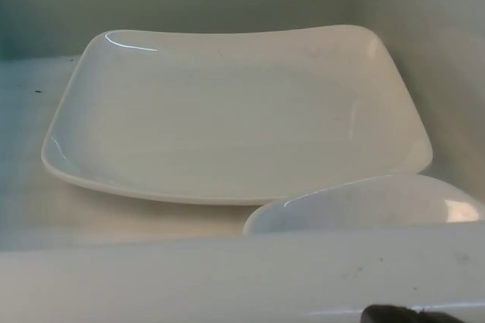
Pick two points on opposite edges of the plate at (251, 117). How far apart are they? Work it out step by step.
True span ≈ 25.1 cm
Edge pixels: (52, 120), (416, 112)
Span in pixels = sqrt((416 - 52)^2 + (120 - 112)^2) = 364 px
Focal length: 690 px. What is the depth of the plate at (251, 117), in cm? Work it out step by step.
Distance from the camera = focal length * true span / span in pixels = 690 * 25.1 / 364 = 47.6 cm
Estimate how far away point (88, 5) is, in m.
0.585
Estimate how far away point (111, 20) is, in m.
0.594
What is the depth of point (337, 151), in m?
0.450
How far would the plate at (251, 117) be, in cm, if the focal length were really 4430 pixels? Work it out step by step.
Distance from the camera = focal length * true span / span in pixels = 4430 * 25.1 / 364 = 305.5 cm
